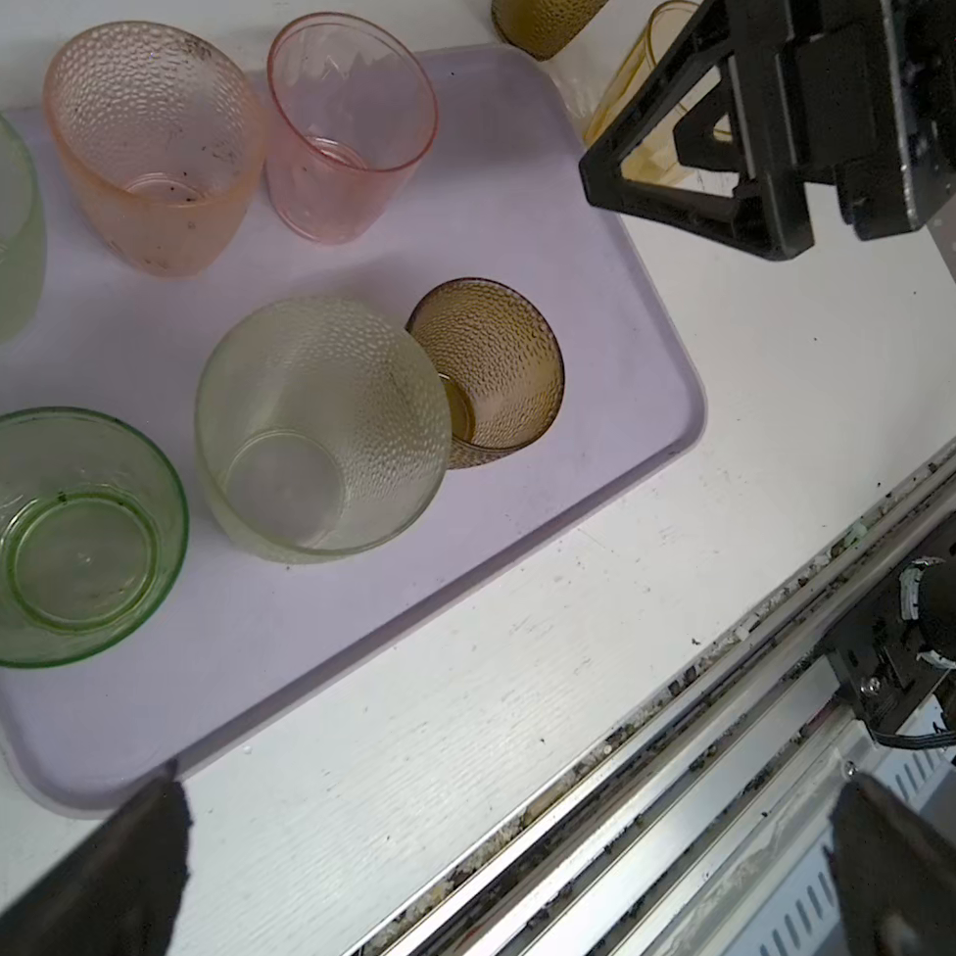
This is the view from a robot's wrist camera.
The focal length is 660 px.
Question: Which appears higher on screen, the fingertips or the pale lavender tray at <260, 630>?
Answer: The pale lavender tray at <260, 630>

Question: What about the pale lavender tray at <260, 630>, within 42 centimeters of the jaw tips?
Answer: Yes

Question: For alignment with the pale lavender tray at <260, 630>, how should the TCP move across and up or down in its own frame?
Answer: 10.5 centimeters to the left, 11.4 centimeters down

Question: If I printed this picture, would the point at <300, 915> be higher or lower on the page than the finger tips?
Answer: Lower

